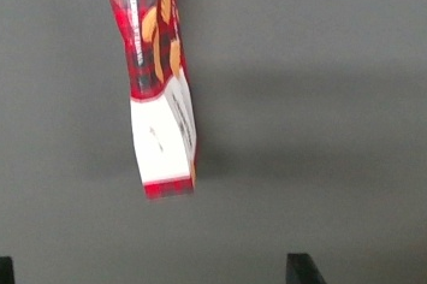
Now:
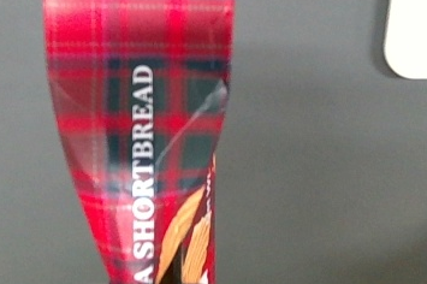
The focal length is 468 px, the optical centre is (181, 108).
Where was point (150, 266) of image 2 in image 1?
moved
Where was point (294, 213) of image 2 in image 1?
[354, 188]
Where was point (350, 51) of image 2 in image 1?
[419, 11]
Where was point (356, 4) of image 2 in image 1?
out of view
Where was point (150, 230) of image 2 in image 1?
moved
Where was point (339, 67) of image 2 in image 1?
[406, 30]
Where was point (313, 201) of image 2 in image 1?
[375, 175]
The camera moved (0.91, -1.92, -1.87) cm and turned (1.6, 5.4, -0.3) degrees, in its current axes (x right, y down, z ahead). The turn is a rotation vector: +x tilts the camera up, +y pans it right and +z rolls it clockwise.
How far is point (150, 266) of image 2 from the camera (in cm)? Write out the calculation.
Same point in image 1: it moved, so can't triangulate
Depth by eye: about 10.4 cm
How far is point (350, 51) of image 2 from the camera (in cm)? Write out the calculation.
Same point in image 1: (419, 11)
Lens distortion: small
With the camera's turn undone = (419, 11) rotated by (-1.6, -5.4, 0.3) degrees = (365, 29)
Disparity in y = 29 - 51 = -22 px
Pixels from centre = 29 - 108 = -79 px
Depth = (focal length * move down - pixels from centre * move ahead) / disparity = (468 * (-1.92) - (-79) * (-1.87)) / (-22) = (-898.56 - 147.73) / (-22) = -1046.29 / (-22) = 47.6 cm
